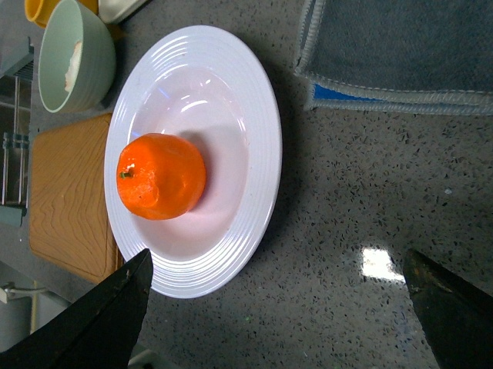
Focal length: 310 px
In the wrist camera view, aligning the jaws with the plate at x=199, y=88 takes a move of 50 mm to the left and 12 mm up.
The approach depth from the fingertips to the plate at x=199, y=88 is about 199 mm.
